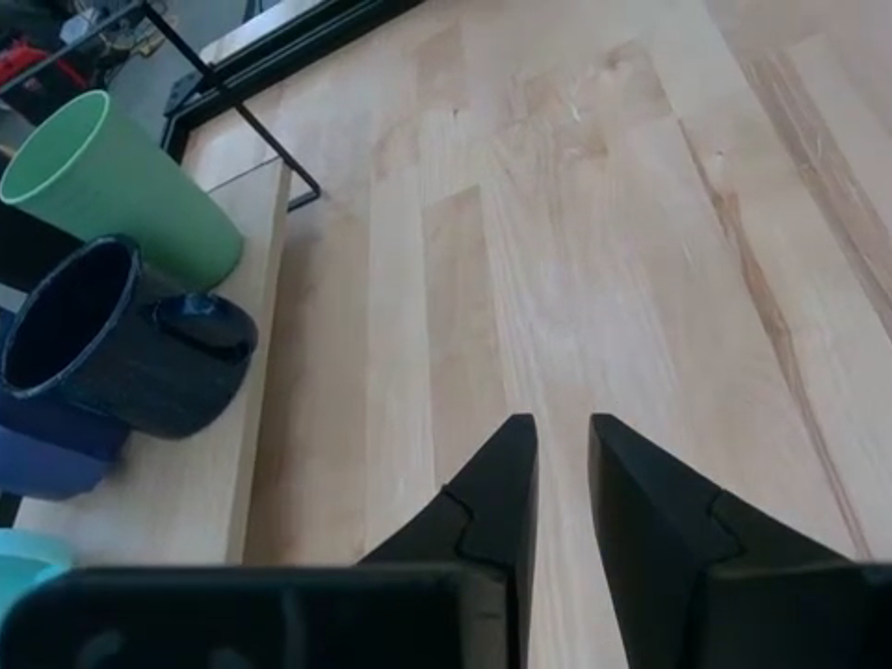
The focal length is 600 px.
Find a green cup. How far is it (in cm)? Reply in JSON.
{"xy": [91, 177], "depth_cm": 33.5}
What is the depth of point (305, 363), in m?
0.421
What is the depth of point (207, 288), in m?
0.428
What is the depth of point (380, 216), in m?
0.464
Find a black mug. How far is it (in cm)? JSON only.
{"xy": [125, 346], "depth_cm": 30.5}
